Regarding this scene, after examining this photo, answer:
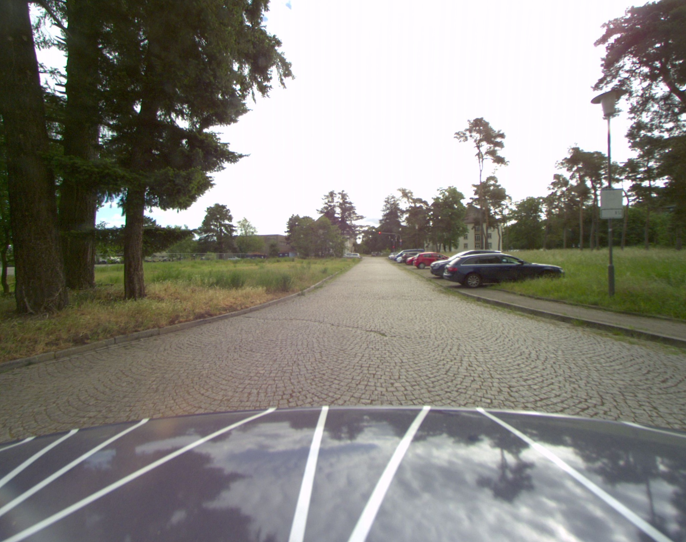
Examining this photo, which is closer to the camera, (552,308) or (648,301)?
(648,301)

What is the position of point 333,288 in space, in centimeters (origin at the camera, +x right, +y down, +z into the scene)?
(-52, 84, 1479)

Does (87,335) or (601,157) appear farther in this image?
(601,157)

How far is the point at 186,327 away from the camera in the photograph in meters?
6.99

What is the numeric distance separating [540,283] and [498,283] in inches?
82.4

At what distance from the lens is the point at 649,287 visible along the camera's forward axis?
791 centimetres

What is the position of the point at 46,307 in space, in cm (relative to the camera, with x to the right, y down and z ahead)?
(-607, 74, 583)

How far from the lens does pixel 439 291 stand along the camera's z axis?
13318 mm

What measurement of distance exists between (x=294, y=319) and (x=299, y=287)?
4.97m

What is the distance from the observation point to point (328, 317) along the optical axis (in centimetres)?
804

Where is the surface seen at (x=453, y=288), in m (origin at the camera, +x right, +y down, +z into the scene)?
(4.96, 0.76, 14.02)

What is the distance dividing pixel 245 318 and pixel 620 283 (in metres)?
10.5

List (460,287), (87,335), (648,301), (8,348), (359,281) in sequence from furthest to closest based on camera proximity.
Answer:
(359,281)
(460,287)
(648,301)
(87,335)
(8,348)

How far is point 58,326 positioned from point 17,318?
34.0 inches

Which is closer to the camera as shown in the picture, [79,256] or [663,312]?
[663,312]

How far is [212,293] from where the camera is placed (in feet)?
34.5

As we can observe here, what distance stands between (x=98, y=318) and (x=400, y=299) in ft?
28.6

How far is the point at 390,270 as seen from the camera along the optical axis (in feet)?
82.3

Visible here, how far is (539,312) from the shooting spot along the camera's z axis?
8.22m

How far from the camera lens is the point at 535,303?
31.1 ft

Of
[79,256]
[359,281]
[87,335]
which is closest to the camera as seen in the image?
[87,335]

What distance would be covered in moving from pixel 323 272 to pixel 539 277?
12813 mm

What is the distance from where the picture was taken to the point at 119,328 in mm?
6136
